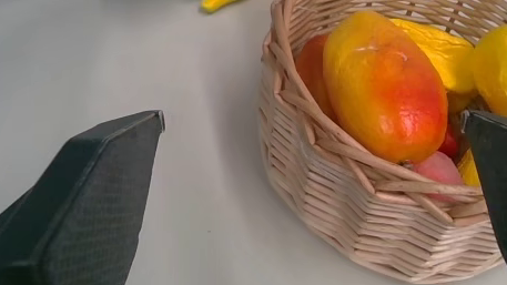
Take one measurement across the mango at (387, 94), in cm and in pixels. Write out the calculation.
Physical size: about 8.6 cm
Opposite edges: (330, 36), (439, 146)
Size in pixels = sqrt((439 - 330)^2 + (146 - 36)^2) = 155 px
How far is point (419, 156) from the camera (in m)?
0.21
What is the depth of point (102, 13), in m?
0.37
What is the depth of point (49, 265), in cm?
5.5
